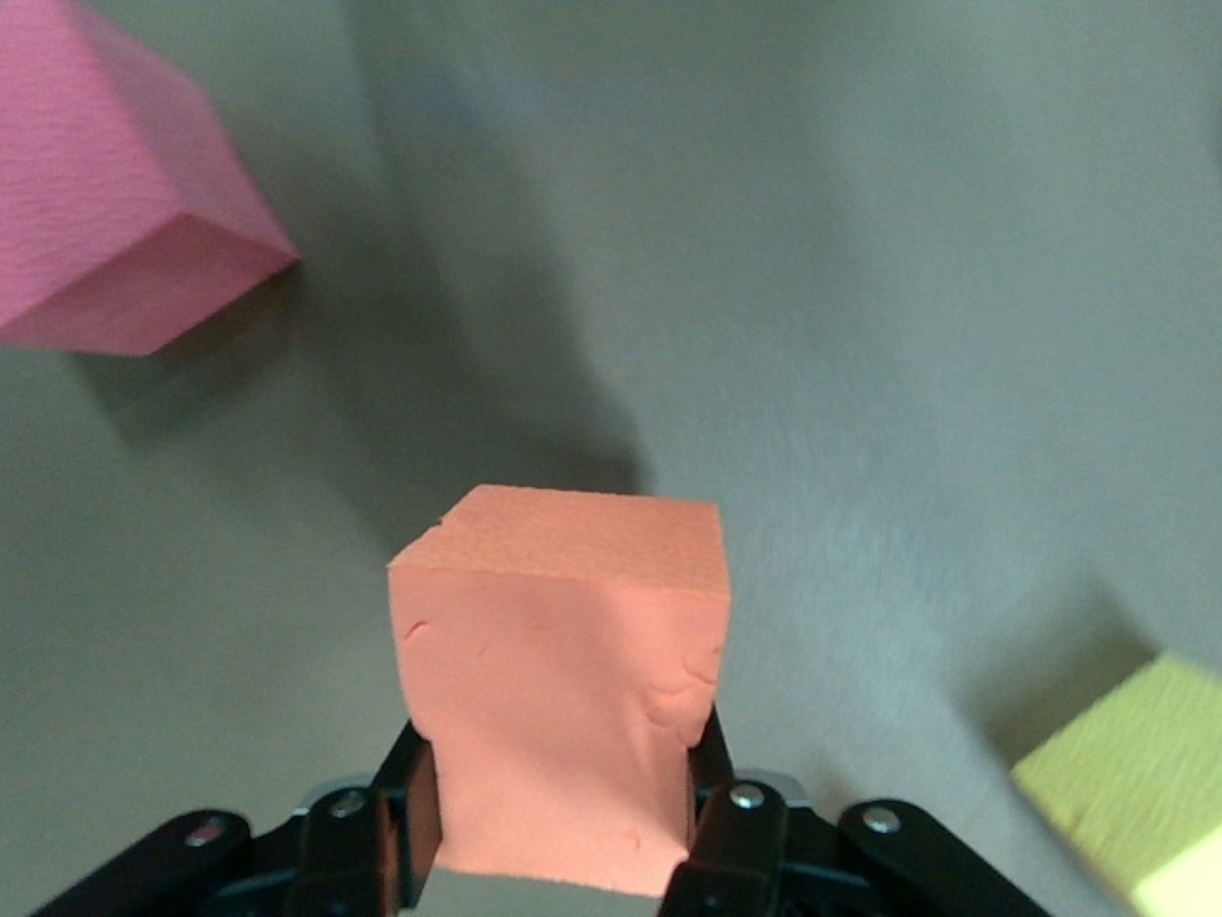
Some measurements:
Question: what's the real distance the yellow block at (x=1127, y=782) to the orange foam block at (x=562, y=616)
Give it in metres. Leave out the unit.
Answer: 0.170

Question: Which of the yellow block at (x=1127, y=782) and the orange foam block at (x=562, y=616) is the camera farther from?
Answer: yellow block

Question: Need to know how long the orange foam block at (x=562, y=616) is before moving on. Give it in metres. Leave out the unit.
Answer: 0.077

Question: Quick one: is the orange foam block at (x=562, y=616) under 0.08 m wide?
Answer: yep

